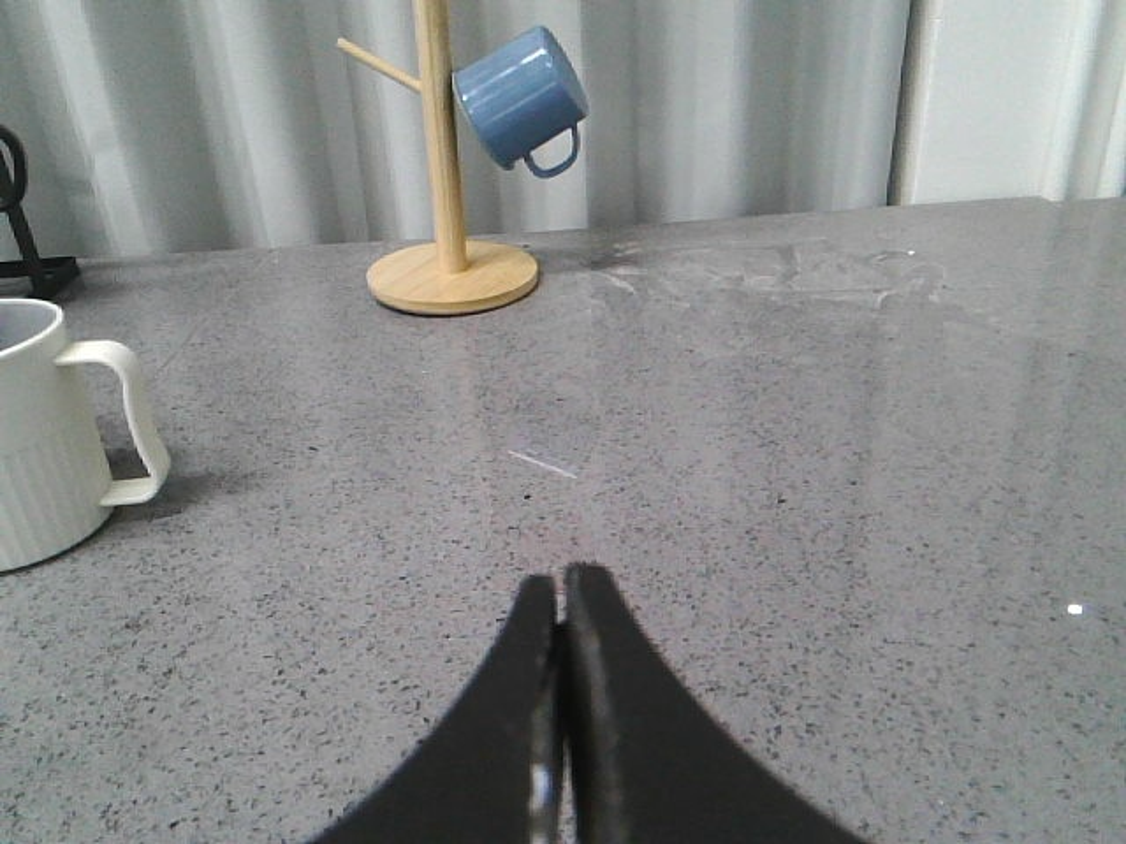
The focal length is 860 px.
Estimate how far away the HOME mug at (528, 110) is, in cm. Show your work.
Actual span ≈ 7.6 cm
Edges: (481, 138), (578, 81)
Apparent span = √((578 − 481)² + (138 − 81)²) = 113 px
Depth = focal length × actual span / apparent span = 860 × 7.6 / 113 = 57.8 cm
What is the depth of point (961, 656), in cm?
28.9
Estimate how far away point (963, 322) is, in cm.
53.2
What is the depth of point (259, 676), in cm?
29.9
